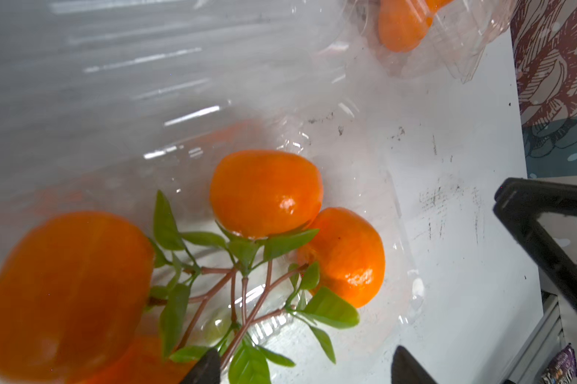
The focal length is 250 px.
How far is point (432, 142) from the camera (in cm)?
27.3
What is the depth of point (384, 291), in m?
0.242
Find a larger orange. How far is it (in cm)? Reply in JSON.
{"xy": [266, 184], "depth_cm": 12.0}
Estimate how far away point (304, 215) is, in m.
0.132
